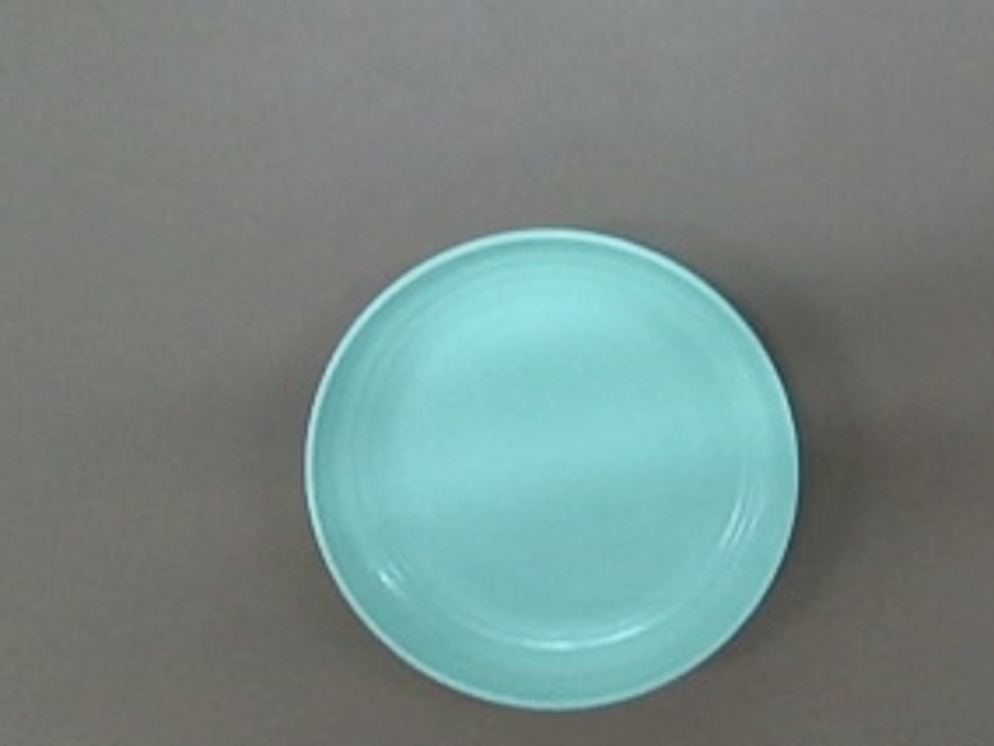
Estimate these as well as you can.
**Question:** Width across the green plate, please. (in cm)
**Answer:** I'd estimate 19.7 cm.

